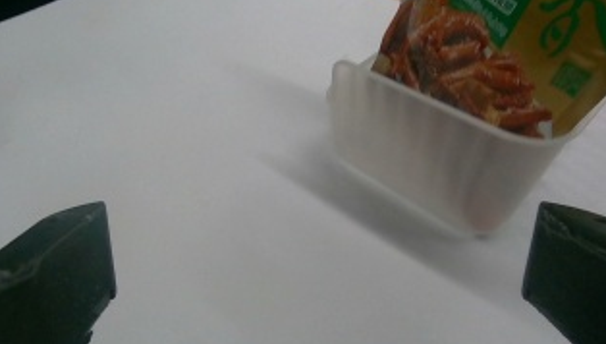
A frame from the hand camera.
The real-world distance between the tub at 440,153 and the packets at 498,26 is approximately 2.8 inches.
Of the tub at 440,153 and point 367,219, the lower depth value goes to the tub at 440,153.
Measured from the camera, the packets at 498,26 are 8.9 inches away.
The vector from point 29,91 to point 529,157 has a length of 16.3 inches.
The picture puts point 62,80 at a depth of 15.6 inches.
